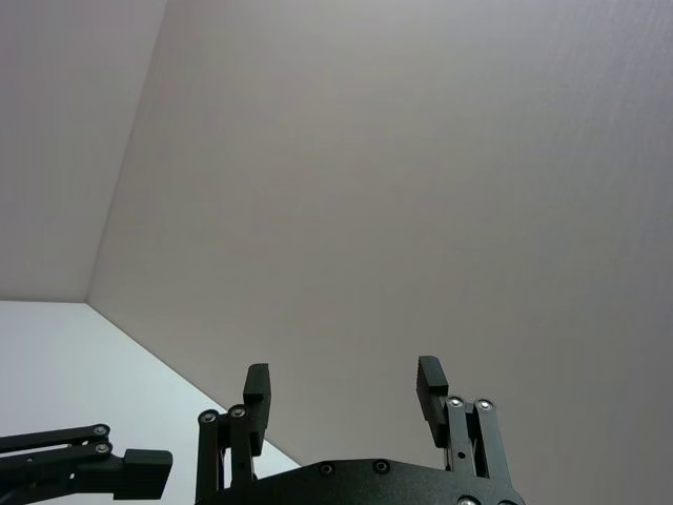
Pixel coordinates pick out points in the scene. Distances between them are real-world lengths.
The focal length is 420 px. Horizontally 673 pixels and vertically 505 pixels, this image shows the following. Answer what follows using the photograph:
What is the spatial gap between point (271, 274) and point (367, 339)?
0.156 m

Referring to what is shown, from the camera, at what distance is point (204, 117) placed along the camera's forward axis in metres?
0.628

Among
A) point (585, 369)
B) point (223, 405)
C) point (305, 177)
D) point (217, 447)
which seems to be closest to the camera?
point (217, 447)

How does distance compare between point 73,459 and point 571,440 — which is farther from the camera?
point 571,440

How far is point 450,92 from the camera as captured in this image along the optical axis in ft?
1.366

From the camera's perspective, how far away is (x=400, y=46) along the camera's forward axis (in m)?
0.451

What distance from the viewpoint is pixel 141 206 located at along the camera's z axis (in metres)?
0.702

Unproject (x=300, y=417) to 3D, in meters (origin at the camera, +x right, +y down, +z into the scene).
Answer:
(-0.040, 0.194, 0.488)

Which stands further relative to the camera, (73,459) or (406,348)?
(406,348)

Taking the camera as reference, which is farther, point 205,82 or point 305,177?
point 205,82

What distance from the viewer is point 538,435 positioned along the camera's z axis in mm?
345

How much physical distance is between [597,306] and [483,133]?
18.4cm

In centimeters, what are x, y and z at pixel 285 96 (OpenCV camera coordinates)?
(-6.4, -20.5, 54.0)

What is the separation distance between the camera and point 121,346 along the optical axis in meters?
0.624

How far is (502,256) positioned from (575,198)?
0.076 metres

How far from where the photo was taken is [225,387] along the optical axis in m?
0.556

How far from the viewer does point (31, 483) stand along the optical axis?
146mm

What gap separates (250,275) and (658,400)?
43.4cm

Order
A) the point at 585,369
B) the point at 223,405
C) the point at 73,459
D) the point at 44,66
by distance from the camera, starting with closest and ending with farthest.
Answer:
the point at 73,459, the point at 585,369, the point at 223,405, the point at 44,66

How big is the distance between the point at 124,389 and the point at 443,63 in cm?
52.8

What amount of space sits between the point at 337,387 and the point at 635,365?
0.280 meters

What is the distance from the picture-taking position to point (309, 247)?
500 millimetres

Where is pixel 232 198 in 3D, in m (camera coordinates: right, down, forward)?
(-0.141, -0.076, 0.579)
